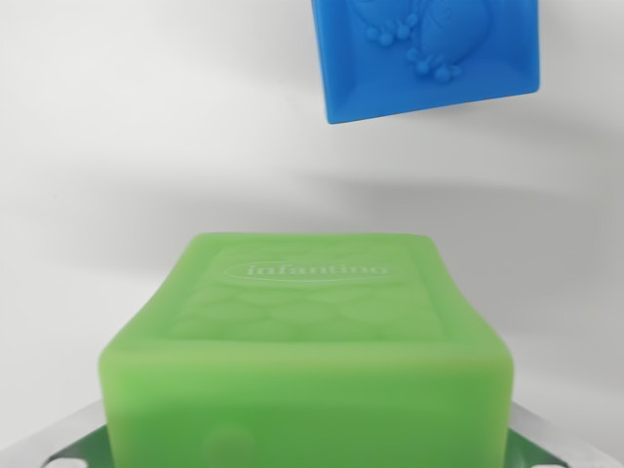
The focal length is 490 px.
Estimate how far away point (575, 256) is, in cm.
18.8
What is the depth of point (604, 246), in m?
0.187
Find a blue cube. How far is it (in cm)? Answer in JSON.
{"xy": [397, 56], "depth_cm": 12.4}
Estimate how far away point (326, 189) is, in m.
0.182
